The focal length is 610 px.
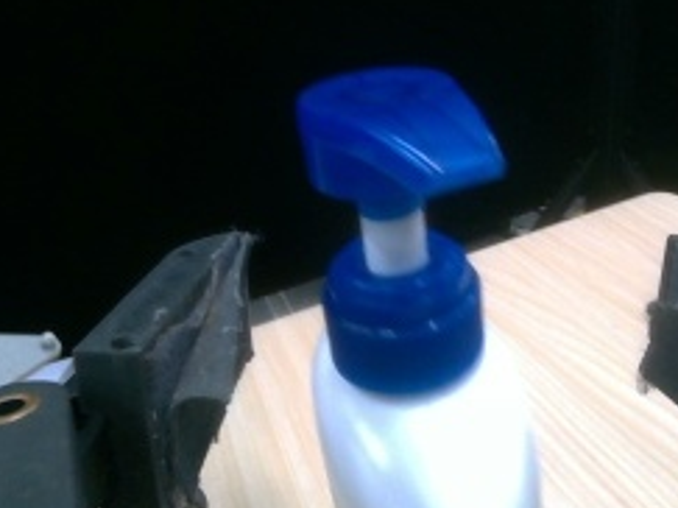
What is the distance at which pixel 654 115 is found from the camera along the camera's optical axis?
4.391 feet

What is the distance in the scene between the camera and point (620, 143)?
1.417m

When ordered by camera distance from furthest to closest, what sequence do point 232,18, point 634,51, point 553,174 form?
point 553,174
point 634,51
point 232,18

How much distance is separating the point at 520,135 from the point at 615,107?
23.4cm

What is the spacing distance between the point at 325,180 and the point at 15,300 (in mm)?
1170

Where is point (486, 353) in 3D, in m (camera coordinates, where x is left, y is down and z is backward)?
(-0.035, 0.023, -0.141)

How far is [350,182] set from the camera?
10.4cm

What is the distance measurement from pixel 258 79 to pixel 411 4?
33.9 cm

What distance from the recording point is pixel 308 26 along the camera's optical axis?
43.79 inches

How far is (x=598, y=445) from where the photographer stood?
1.167 feet

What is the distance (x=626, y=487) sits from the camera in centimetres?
32.8

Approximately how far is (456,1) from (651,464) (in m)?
1.066

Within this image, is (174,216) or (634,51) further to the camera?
(634,51)

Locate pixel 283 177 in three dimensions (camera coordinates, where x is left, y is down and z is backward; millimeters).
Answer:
(108, -154, -1225)

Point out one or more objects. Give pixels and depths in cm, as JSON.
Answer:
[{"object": "blue collar", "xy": [405, 314], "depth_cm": 12.2}]

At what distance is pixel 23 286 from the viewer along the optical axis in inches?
44.31

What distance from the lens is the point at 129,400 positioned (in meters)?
0.074

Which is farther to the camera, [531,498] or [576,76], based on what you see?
[576,76]
